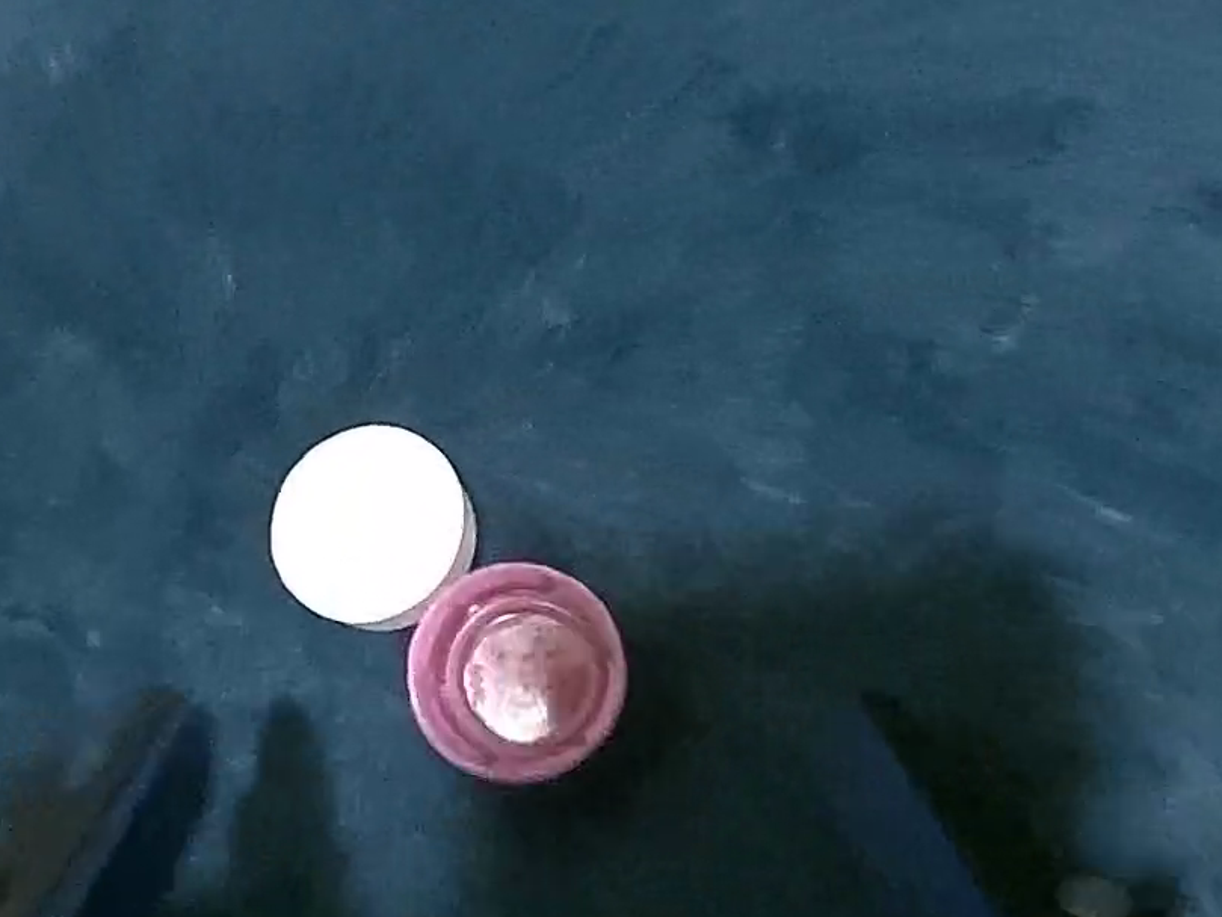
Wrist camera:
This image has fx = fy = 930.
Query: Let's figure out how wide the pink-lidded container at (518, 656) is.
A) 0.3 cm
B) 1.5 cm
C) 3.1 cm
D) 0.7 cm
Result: C)
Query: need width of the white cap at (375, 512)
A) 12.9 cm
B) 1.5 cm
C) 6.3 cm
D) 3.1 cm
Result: D)
